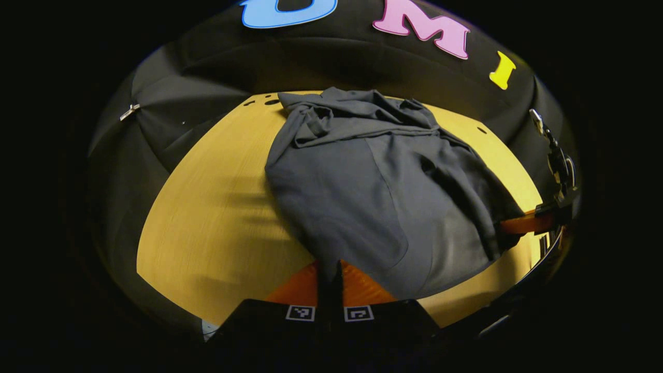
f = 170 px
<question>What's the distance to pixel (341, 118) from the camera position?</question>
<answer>320mm.</answer>
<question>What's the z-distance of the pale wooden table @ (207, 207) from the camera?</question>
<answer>200mm.</answer>
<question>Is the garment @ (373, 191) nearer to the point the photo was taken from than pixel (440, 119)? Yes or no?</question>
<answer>Yes.</answer>
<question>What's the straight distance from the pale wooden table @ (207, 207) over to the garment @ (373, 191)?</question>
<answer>245mm.</answer>
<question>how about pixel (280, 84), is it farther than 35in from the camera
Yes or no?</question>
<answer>No.</answer>
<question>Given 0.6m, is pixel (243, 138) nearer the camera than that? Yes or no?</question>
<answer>Yes.</answer>
